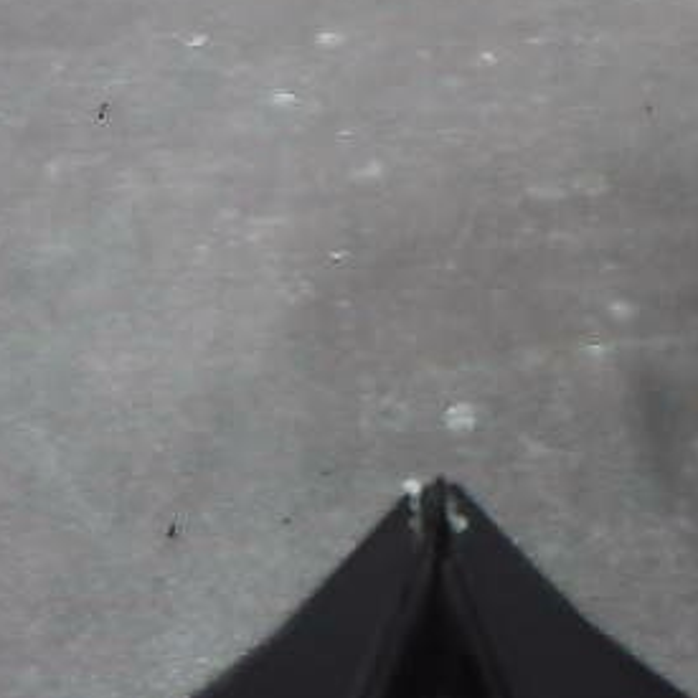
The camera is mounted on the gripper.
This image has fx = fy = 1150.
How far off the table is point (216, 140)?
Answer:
It's 0.00 m up.
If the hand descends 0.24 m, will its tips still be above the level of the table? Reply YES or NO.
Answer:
NO
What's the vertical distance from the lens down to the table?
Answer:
The camera is at 0.21 m.
